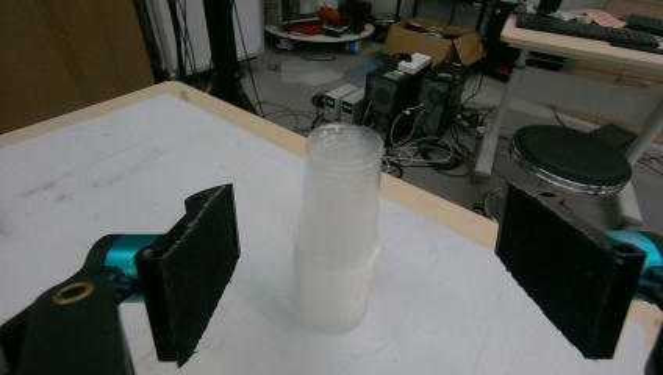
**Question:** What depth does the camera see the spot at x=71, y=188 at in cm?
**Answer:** Approximately 44.1 centimetres.

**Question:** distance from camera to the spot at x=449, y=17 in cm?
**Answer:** Approximately 285.9 centimetres.

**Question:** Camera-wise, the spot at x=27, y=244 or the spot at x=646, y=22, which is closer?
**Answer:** The spot at x=27, y=244.

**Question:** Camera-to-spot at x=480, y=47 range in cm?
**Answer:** Approximately 246.4 centimetres.

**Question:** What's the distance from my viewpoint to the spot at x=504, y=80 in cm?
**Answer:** Approximately 252.5 centimetres.

